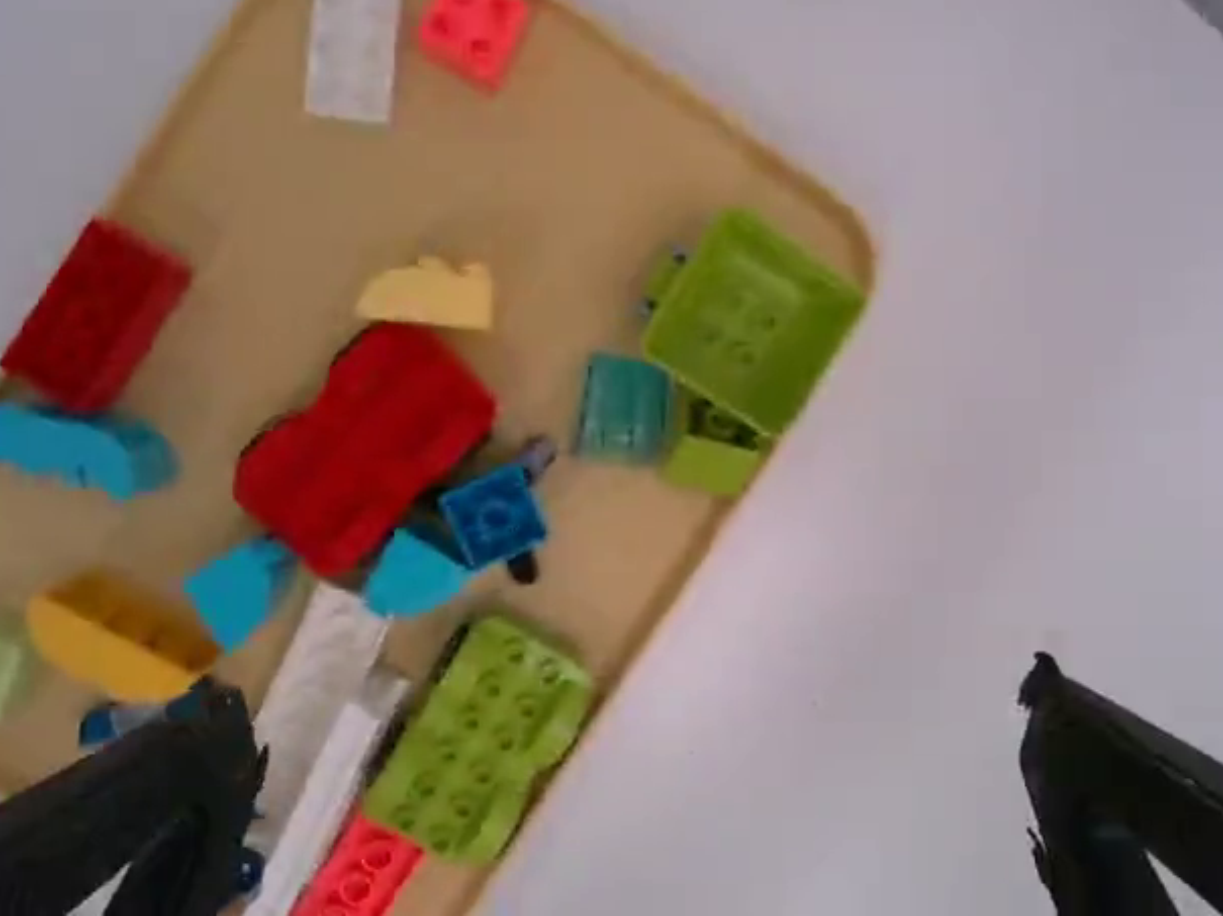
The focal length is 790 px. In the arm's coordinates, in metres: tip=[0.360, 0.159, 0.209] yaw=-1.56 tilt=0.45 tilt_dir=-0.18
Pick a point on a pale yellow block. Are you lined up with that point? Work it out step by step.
Pale yellow block: pixel (429, 294)
Where the gripper would land: (589, 515)
Error right in the image ≈ -0.058 m
Error up in the image ≈ 0.086 m
Image right, in the arm's axes = (cos(yaw), sin(yaw)) = (cos(-1.56), sin(-1.56)) = (0.011, -1.000)
Image up, in the arm's axes = (-sin(yaw), cos(yaw)) = (1.000, 0.011)
Move = error right × image right + error up × image up = -0.058 × (0.011, -1.000) + 0.086 × (1.000, 0.011) = (0.085, 0.059) m
New position = tip + move = (0.360, 0.159) + (0.085, 0.059) = (0.445, 0.218) m
Distance to move = √(0.085² + 0.059²) = 0.103 m
Lined up (within 0.02 m)? 0.103 ≥ 0.02, so no
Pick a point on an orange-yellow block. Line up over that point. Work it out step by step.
Orange-yellow block: pixel (120, 637)
Where the gripper would land: (589, 515)
Error right in the image ≈ -0.171 m
Error up in the image ≈ -0.039 m
Image right, in the arm's axes = (cos(yaw), sin(yaw)) = (cos(-1.56), sin(-1.56)) = (0.011, -1.000)
Image up, in the arm's axes = (-sin(yaw), cos(yaw)) = (1.000, 0.011)
Move = error right × image right + error up × image up = -0.171 × (0.011, -1.000) + (-0.039) × (1.000, 0.011) = (-0.041, 0.171) m
New position = tip + move = (0.360, 0.159) + (-0.041, 0.171) = (0.319, 0.330) m
Distance to move = √((-0.041)² + 0.171²) = 0.176 m
Already lined up (within 0.02 m)? 0.176 ≥ 0.02, so no
